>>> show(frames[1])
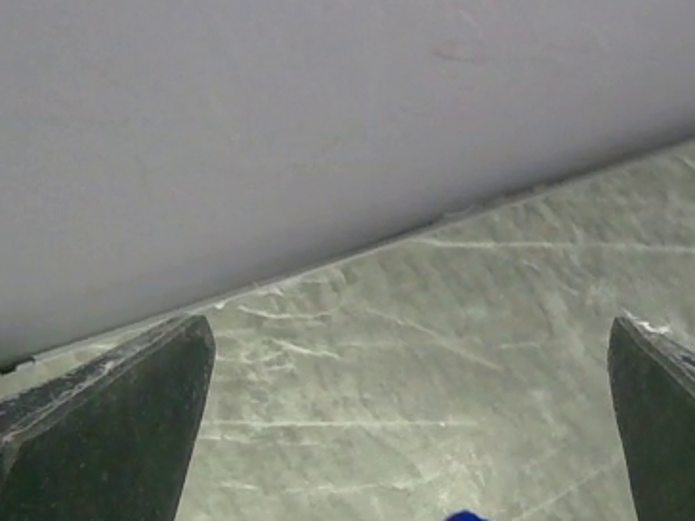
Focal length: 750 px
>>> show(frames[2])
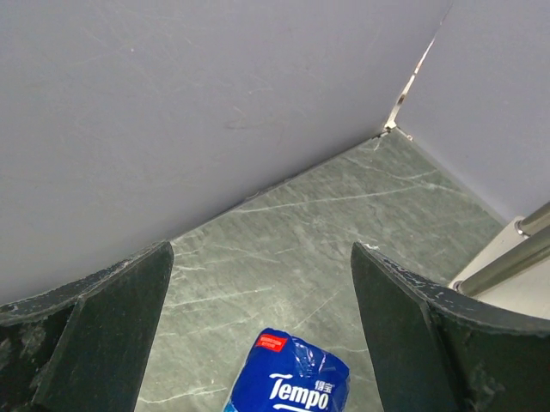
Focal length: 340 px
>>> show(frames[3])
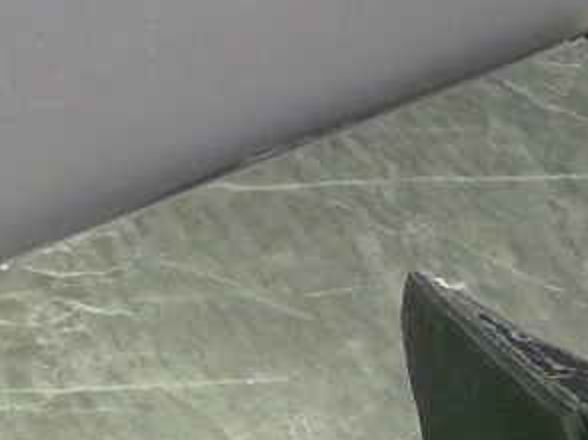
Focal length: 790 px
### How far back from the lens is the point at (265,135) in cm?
about 53.1cm

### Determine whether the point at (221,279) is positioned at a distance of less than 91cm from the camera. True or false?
true

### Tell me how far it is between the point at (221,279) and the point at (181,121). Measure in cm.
about 9.7cm

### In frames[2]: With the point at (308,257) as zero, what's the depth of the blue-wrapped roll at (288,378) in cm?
about -18.7cm

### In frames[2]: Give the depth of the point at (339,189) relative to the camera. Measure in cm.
about 56.1cm

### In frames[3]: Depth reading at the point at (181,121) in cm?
about 46.4cm

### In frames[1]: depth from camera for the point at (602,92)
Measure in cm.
about 49.8cm

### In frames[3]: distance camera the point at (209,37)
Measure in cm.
about 41.3cm

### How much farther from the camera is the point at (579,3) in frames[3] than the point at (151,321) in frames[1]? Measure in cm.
14.5cm

